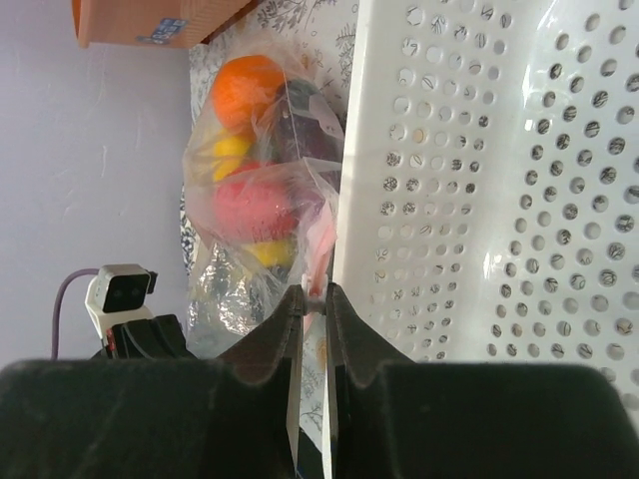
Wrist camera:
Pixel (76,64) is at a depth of 623 mm.
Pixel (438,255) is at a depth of 207 mm.
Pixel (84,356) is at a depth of 737 mm.
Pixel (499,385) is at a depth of 33 mm.
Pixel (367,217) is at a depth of 182 mm.
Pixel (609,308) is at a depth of 165 mm.
